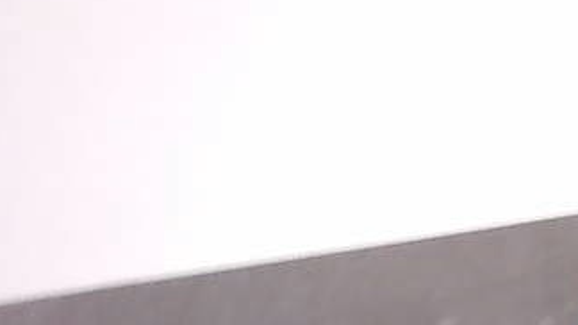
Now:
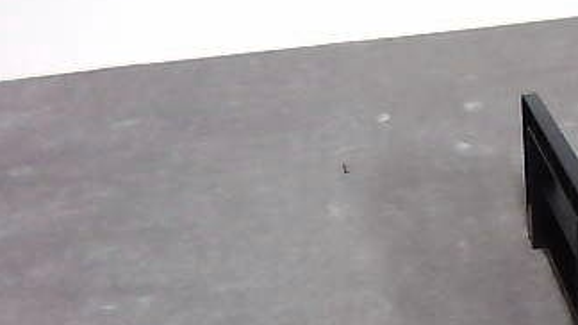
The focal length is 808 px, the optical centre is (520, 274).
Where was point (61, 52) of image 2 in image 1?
[63, 274]
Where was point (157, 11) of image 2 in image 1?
[155, 234]
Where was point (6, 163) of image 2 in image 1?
out of view
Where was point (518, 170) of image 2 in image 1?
out of view
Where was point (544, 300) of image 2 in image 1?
out of view
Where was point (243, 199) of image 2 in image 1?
out of view
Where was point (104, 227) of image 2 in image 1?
out of view
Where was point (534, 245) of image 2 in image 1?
out of view
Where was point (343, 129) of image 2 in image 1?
out of view
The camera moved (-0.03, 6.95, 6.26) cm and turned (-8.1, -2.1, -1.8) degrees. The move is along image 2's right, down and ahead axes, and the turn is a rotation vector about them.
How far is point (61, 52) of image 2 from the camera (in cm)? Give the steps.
Match in image 1: (63, 274)
Lens distortion: small
Corrected for the turn = (63, 274) rotated by (8.1, 2.1, 1.8) degrees = (99, 146)
Parallax in y = 146 - 52 = 94 px
Pixels from centre = 146 - 274 = -128 px
Depth = (focal length * move down - pixels from centre * move ahead) / parallax = (808 * 6.95 - (-128) * 6.26) / 94 = (5615.6 - (-801.28)) / 94 = 6416.88 / 94 = 68.3 cm
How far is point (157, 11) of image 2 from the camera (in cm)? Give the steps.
Match in image 1: (155, 234)
Lens distortion: small
Corrected for the turn = (155, 234) rotated by (8.1, 2.1, 1.8) degrees = (187, 108)
Parallax in y = 108 - 11 = 97 px
Pixels from centre = 108 - 274 = -166 px
Depth = (focal length * move down - pixels from centre * move ahead) / parallax = (808 * 6.95 - (-166) * 6.26) / 97 = (5615.6 - (-1039.16)) / 97 = 6654.76 / 97 = 68.6 cm
